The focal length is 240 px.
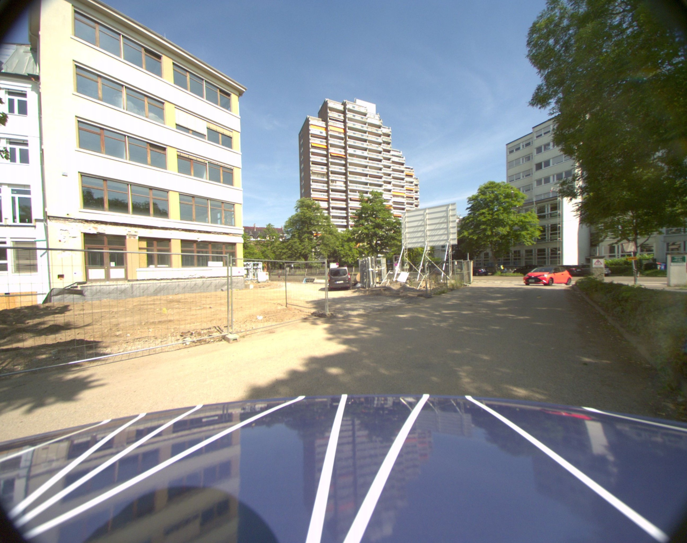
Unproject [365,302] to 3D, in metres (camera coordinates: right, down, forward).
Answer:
(1.14, 1.52, 12.98)

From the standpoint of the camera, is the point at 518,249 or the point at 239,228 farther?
the point at 518,249

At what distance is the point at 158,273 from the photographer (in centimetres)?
2017

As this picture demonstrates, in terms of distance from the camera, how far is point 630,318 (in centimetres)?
463

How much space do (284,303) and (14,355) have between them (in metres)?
9.16

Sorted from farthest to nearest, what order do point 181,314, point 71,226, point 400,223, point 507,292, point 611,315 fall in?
point 400,223 → point 71,226 → point 507,292 → point 181,314 → point 611,315

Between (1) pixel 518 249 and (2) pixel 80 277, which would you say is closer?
(2) pixel 80 277

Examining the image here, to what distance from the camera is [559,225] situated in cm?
3628

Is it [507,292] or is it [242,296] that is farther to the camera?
[242,296]

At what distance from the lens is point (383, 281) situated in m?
23.6

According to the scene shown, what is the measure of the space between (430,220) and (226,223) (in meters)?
22.2

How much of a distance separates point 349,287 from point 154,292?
1617 cm

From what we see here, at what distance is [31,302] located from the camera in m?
19.3

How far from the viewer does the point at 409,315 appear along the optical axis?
887 cm

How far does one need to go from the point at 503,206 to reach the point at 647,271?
1597 centimetres

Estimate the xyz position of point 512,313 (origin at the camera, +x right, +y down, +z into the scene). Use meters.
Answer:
(5.93, 1.39, 8.55)

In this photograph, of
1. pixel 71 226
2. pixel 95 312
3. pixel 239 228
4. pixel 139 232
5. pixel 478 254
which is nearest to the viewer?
pixel 95 312

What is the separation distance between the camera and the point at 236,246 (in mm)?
25501

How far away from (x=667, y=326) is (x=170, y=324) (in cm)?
1127

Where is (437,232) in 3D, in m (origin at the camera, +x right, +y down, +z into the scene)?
(8.18, -3.64, 21.20)

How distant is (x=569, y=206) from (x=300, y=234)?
108 ft

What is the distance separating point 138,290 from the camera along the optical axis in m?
19.2

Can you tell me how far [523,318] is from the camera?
777 centimetres
